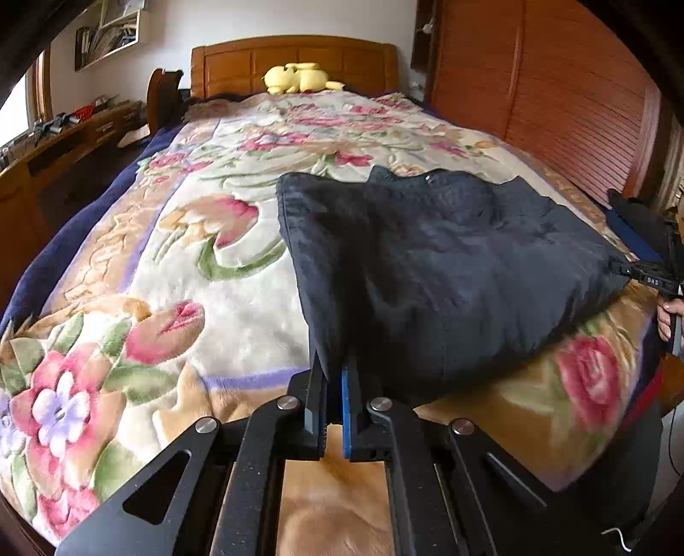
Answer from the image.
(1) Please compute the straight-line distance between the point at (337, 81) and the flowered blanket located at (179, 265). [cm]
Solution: 166.5
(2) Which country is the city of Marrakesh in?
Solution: Morocco
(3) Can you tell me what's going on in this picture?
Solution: A black gripper is holding one side of a dark garment over a floral-covered bed, while another hand-held gripper is at the garment's other side.
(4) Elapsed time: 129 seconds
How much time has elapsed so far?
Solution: 129 seconds
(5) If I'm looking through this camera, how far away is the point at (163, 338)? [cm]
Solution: 18.6
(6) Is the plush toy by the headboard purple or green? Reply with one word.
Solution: Yellow
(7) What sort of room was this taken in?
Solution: A bedroom
